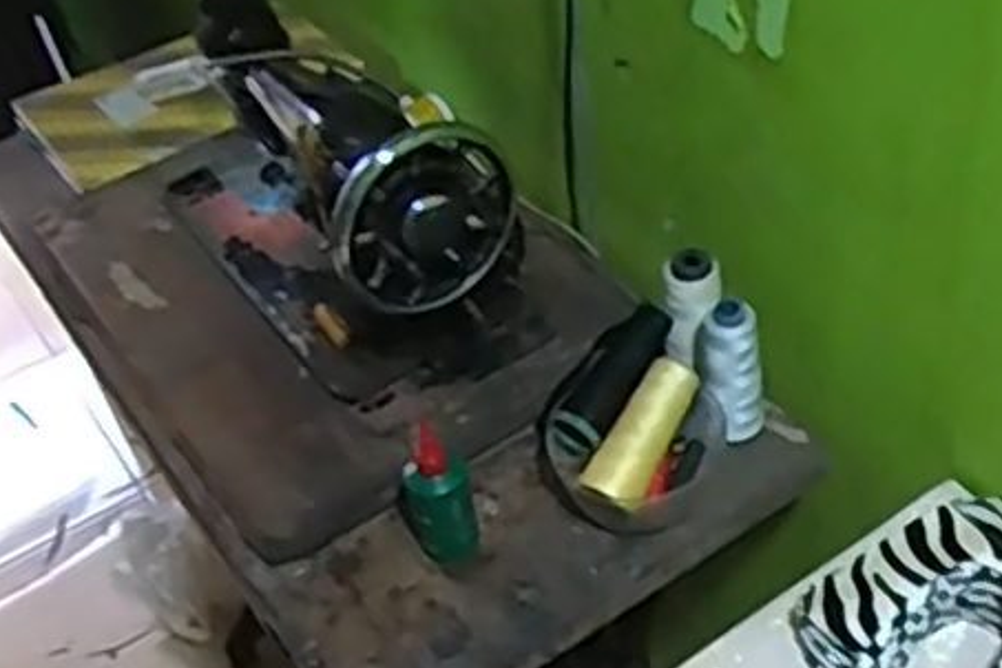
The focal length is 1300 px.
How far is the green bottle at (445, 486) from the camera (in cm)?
88.8
